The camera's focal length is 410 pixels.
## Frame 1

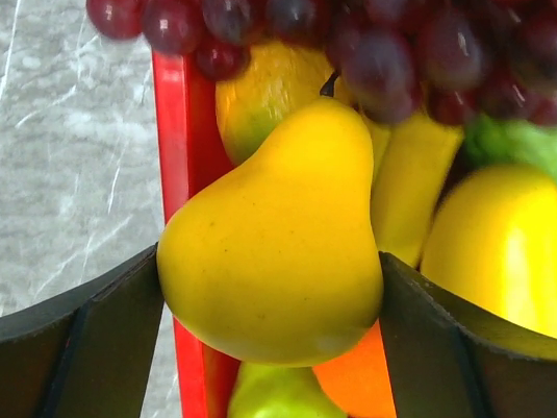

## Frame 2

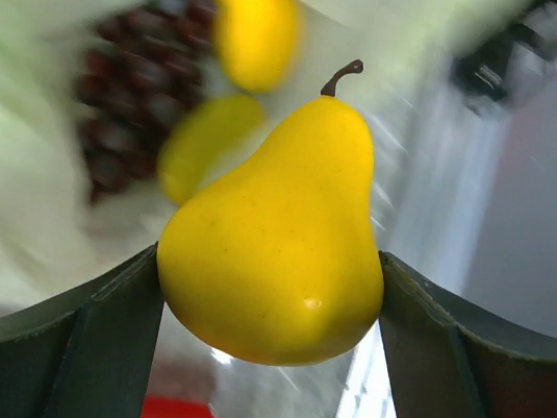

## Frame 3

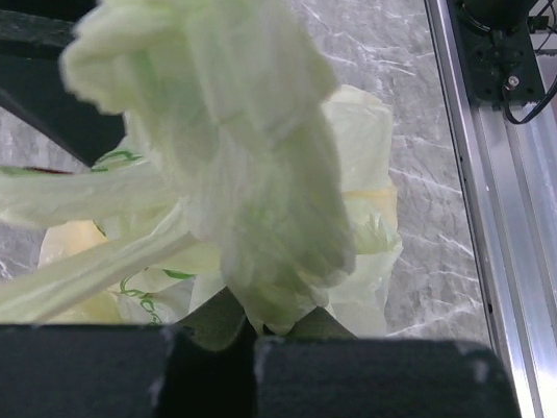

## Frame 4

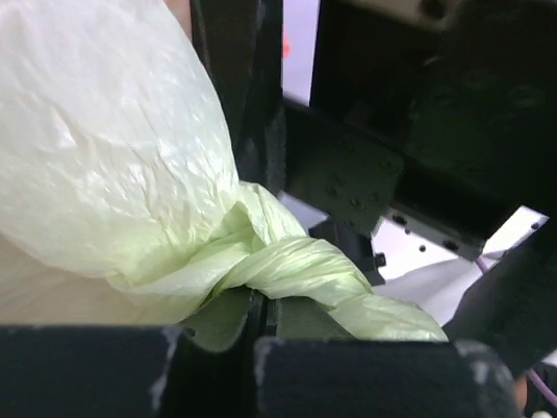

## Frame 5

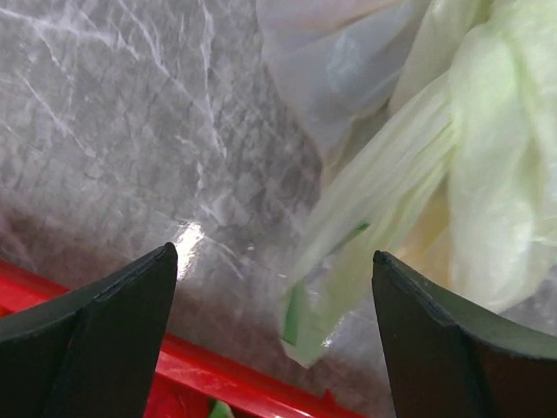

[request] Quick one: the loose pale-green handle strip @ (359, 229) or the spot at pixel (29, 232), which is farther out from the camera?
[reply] spot at pixel (29, 232)
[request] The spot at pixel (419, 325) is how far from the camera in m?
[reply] 0.094
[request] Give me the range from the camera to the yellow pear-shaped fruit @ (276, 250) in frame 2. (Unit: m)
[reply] 0.110
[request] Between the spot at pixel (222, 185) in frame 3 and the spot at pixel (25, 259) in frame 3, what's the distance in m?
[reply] 0.295
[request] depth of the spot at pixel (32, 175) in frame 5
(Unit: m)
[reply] 0.280
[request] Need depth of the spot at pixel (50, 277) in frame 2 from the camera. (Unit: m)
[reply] 0.292
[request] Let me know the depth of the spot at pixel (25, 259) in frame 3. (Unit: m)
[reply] 0.313
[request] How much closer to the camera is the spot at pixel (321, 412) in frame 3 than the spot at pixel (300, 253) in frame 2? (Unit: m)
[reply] 0.081
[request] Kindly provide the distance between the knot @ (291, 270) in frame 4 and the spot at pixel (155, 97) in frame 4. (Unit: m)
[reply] 0.061
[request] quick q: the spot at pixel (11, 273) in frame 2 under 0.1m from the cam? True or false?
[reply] false
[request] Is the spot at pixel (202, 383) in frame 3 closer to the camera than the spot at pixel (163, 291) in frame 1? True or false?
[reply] true
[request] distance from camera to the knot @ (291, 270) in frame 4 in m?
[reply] 0.108
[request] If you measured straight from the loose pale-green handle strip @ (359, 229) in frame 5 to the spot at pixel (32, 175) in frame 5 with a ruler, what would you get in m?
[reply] 0.231
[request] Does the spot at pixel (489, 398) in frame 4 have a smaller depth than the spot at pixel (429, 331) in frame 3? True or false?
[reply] true
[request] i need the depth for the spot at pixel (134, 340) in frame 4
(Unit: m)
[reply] 0.034
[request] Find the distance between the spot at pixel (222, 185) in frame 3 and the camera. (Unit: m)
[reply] 0.084
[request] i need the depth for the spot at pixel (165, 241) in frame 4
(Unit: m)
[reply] 0.118
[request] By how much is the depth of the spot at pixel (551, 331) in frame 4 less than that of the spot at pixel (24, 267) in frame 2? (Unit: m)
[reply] 0.197
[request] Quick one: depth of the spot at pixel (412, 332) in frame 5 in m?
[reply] 0.100
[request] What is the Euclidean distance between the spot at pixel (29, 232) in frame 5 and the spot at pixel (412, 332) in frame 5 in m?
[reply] 0.271
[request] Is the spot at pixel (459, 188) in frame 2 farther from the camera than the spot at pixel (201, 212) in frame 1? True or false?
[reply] true
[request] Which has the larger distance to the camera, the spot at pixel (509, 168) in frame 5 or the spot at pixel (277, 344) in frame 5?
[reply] spot at pixel (277, 344) in frame 5
